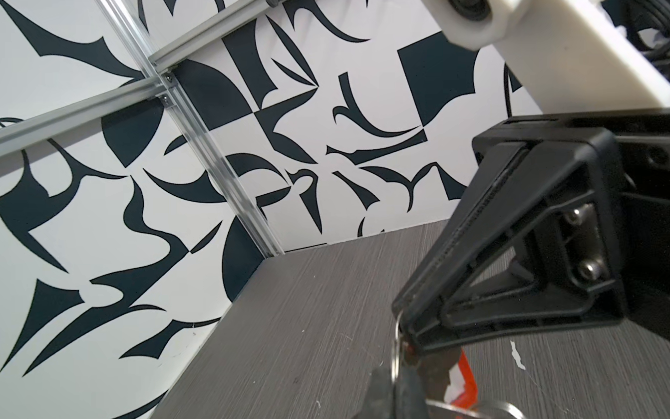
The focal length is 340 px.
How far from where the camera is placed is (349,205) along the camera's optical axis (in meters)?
0.77

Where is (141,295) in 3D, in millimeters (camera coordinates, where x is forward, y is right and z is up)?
(636, -322, -136)

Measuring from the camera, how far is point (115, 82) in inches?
26.83

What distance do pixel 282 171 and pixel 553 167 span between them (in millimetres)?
711

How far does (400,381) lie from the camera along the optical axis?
88mm

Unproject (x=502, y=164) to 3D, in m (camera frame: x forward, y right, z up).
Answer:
(0.120, 0.064, 0.016)

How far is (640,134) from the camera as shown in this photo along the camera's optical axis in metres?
0.09

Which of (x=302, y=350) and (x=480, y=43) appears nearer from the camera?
(x=480, y=43)

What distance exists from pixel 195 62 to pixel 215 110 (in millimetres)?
91

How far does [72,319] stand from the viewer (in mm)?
554

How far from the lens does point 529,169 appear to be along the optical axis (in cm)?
10.5

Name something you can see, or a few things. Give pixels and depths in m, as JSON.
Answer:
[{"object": "red-orange tag", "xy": [467, 380], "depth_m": 0.122}]

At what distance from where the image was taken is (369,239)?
2.266 feet

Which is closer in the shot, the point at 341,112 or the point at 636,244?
the point at 636,244

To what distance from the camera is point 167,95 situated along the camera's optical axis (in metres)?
0.74

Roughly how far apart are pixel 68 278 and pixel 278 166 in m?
0.39

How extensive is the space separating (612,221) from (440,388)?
0.260ft

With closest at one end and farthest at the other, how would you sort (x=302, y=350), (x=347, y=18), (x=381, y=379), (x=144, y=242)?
(x=381, y=379) < (x=302, y=350) < (x=347, y=18) < (x=144, y=242)
